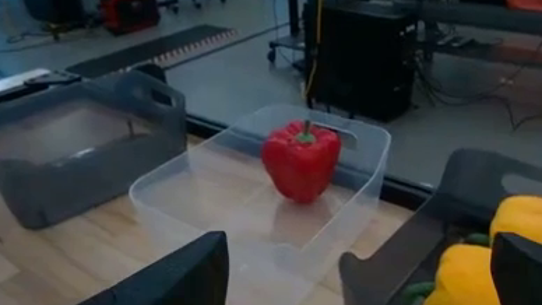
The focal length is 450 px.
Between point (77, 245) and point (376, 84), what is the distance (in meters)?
2.18

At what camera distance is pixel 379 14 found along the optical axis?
90.23 inches

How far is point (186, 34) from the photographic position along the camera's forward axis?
4254 mm

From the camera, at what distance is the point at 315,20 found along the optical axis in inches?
102.12

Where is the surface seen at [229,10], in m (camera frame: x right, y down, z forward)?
(-0.424, -1.517, 5.028)

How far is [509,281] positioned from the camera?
9.2 centimetres

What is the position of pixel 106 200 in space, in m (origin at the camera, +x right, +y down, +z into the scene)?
(-0.165, 0.050, 0.482)

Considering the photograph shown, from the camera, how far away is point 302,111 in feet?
1.49

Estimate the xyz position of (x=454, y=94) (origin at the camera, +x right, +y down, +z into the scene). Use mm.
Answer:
(1108, -350, 2648)

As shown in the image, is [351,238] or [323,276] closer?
[323,276]

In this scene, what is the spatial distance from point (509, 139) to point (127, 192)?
6.895ft

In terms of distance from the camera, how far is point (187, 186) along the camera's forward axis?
1.427ft

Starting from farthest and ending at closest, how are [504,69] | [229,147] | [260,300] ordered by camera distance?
[504,69] > [229,147] > [260,300]

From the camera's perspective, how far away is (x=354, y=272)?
0.27m

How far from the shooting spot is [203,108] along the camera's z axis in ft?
9.21

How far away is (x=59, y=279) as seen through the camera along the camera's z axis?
39.0 cm

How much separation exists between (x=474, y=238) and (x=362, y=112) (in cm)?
227.2

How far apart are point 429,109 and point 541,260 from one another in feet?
8.40

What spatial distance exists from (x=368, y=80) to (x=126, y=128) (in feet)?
6.59

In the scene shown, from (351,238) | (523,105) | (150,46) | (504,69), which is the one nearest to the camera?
(351,238)

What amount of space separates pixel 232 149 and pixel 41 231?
0.638ft

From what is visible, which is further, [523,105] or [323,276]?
[523,105]

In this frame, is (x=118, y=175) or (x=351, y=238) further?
(x=118, y=175)
